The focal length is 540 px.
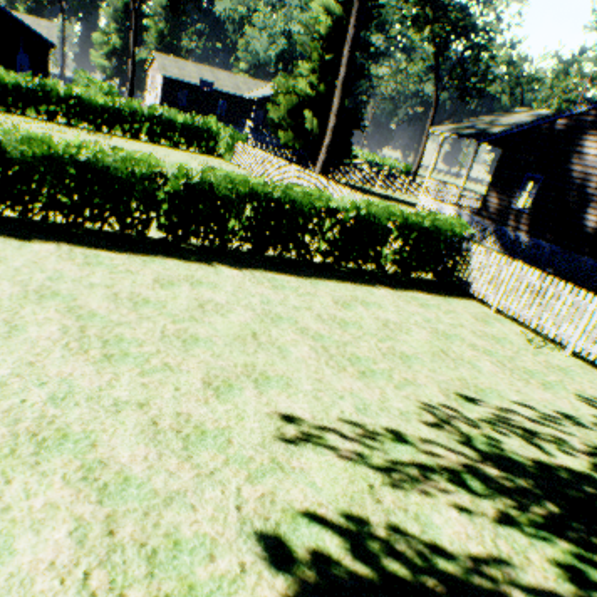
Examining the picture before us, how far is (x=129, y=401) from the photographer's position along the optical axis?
5.99 metres

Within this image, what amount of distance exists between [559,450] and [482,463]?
173cm

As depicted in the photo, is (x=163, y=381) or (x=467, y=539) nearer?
(x=467, y=539)

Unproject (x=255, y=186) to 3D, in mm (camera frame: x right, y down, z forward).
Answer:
(-1097, -2546, 13377)

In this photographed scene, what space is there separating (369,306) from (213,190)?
4.89 meters

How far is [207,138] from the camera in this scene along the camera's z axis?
38.2m

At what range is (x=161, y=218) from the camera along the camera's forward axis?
1356cm

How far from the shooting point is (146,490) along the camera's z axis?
4616 millimetres

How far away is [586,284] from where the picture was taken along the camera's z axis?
2432 cm

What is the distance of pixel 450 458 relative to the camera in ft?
22.3

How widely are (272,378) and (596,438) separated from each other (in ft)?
17.2

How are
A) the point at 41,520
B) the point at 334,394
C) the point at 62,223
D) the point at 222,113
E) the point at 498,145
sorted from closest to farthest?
1. the point at 41,520
2. the point at 334,394
3. the point at 62,223
4. the point at 498,145
5. the point at 222,113

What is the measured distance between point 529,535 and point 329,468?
7.21 feet

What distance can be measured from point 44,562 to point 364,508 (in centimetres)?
311

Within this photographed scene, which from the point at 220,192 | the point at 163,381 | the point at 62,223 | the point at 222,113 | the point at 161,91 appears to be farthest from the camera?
the point at 222,113

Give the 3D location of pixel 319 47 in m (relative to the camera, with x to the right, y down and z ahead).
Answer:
(1.01, -15.58, 38.01)

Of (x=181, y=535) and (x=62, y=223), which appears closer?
(x=181, y=535)

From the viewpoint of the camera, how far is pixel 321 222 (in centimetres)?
1436

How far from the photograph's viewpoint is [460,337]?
12088mm

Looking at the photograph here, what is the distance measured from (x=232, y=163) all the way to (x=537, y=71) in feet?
208

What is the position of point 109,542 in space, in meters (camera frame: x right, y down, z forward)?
(-1.51, 1.95, 3.90)

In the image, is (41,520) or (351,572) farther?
(351,572)

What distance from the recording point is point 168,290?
1001 cm
